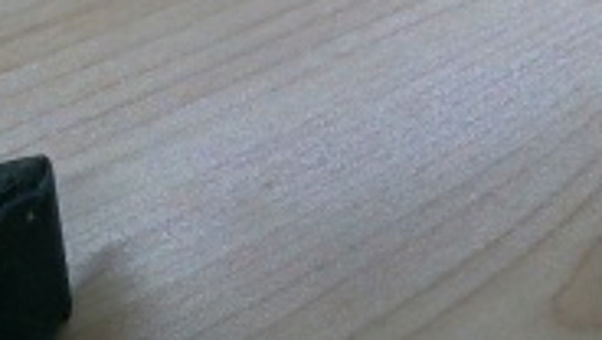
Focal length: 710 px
In the comparison between the surface at <299, 148> and the surface at <11, 165>, the closer to the camera is the surface at <11, 165>.
In the depth comparison of the surface at <34, 305> and the surface at <400, 37>, the closer one is the surface at <34, 305>.
Going straight from the surface at <116, 194> to the surface at <34, 305> covers 28 mm.
From the lens, the surface at <551, 335> is about 95 mm away.
In camera coordinates, the surface at <116, 194> has a depth of 106 mm.
The surface at <561, 142> has a depth from the camera of 107 mm.
